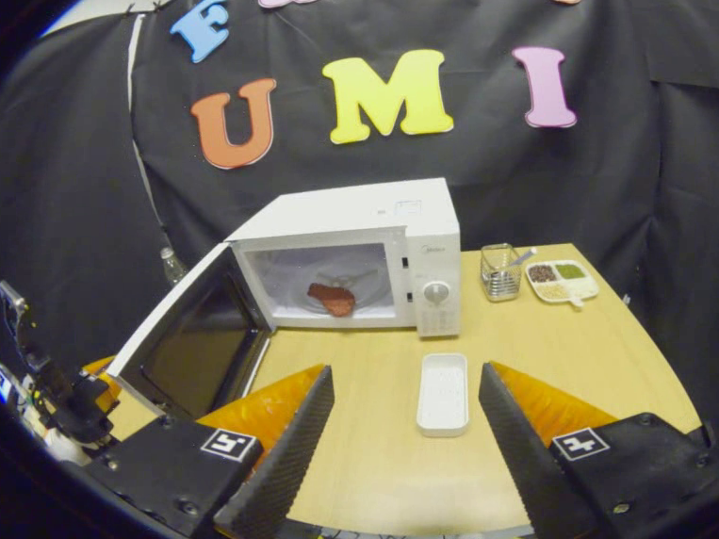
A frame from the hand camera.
From where this photo was taken, how far away is the spot at (336,453)?
a: 37.5 cm
b: 82.4 cm
=> a
Judging from the image, how far is the spot at (435,251) from the white divided dish at (562,280)?
a: 22.5 cm
b: 39.6 cm
c: 122.9 cm
d: 69.7 cm
=> b
In this picture, how far from the camera is the white divided dish at (562,280)?
a: 59.4 cm
b: 41.8 cm
=> a
More than 30 cm between the camera and the spot at (512,264)?
a: Yes
b: No
=> a
In terms of depth, which comes first from the camera: the spot at (280,326) or the pale wooden bench at (374,462)?
a: the spot at (280,326)
b: the pale wooden bench at (374,462)
=> b
What distance is the spot at (604,353) from the camera at?
a: 92.8 cm
b: 39.4 cm
c: 60.5 cm
=> b
How far does the spot at (227,95) lie from the point of view of this shot?
a: 134.9 cm
b: 76.3 cm
=> b
